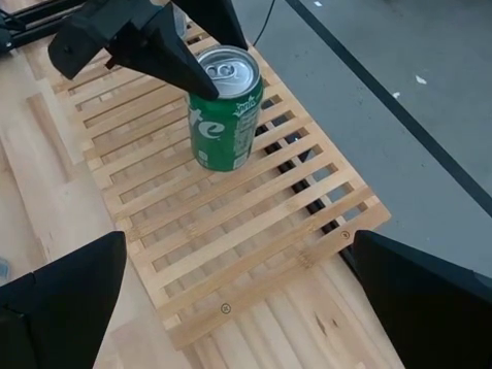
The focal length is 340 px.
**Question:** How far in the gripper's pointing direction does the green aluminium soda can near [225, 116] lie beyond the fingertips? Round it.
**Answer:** Still 0.17 metres.

